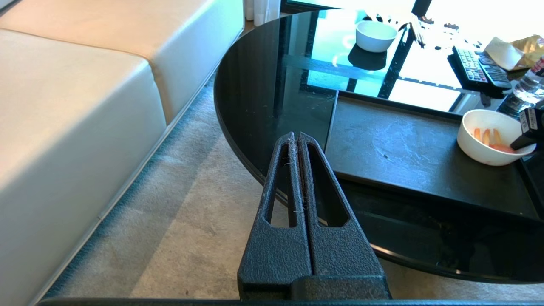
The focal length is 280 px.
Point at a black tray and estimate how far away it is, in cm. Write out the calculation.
Position in the image: (393, 151)
Opposite edges: (328, 135), (526, 175)
Size in pixels = sqrt((526 - 328)^2 + (175 - 135)^2) = 202 px
Actual size: about 35.9 cm
Distance = focal length * actual size / size in pixels = 280 * 35.9 / 202 = 49.8 cm
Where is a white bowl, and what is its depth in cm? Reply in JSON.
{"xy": [482, 119], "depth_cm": 54.9}
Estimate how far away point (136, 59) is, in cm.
77.8
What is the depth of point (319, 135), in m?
0.554
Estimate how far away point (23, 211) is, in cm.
51.2
